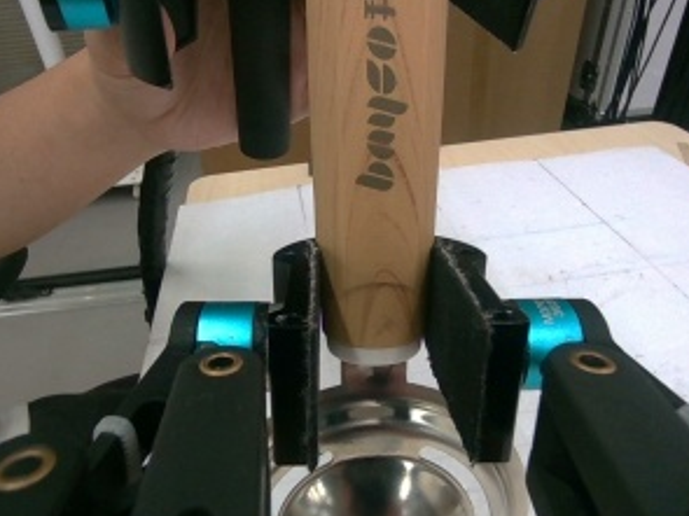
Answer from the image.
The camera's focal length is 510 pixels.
**Which one is more in the foreground, the bowl at (377, 498) or the spot at pixel (538, 17)?**
It looks like the bowl at (377, 498) is nearer.

**Can you estimate how far the bowl at (377, 498) is from the spot at pixel (589, 356)? Roughly is fine.**
They're about 50mm apart.

**How far into the scene is the spot at pixel (421, 484), counting from the camera? Roughly is fine.**
Approximately 98mm.

